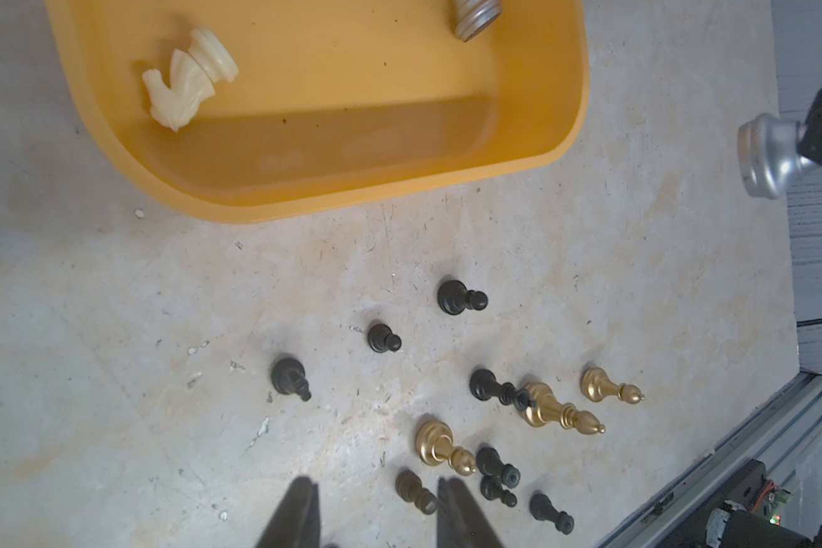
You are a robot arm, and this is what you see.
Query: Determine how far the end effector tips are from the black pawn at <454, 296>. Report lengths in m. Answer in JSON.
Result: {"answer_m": 0.176}
